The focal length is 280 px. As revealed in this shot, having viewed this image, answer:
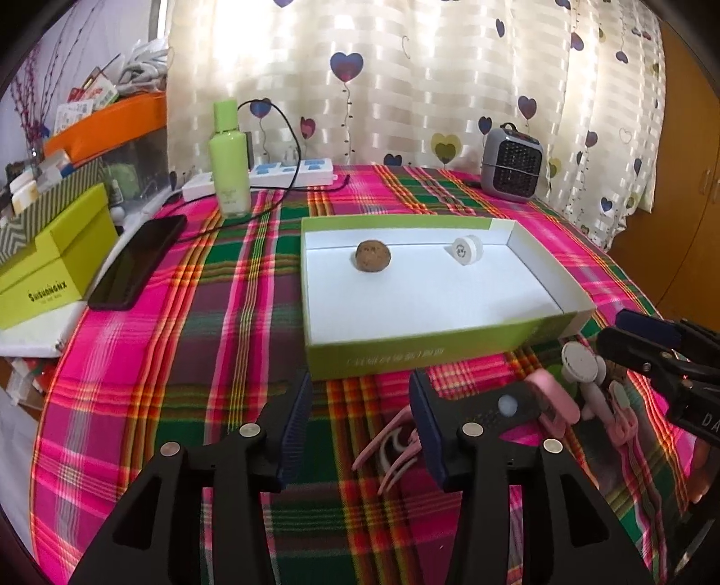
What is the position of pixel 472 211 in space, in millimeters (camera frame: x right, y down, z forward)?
(165, -139, 365)

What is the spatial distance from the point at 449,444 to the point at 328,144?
1.829 feet

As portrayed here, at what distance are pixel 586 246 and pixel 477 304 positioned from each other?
323 millimetres

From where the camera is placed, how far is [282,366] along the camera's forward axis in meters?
0.169

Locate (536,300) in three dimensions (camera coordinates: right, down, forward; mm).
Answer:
(170, -6, 228)

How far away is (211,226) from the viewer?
301mm

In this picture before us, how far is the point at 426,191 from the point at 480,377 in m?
0.341

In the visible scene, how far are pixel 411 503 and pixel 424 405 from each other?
6.8 centimetres

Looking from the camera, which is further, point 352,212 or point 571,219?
point 571,219

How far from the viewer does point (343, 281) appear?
23.0cm

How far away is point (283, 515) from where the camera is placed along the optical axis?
10.5 centimetres

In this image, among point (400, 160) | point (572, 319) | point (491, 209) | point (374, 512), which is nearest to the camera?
point (374, 512)

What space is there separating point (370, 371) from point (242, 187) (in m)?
0.272

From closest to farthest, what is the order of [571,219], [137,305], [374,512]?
[374,512] → [137,305] → [571,219]

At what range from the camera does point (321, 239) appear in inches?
10.02

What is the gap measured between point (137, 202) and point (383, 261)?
47.1 centimetres

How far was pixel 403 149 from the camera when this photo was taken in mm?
514

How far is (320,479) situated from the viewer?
0.121 metres

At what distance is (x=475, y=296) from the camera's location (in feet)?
0.743

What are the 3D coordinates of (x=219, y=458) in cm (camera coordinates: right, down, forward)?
(-3.8, 4.2, 6.1)

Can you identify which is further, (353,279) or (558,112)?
(558,112)

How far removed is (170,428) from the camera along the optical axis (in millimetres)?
128
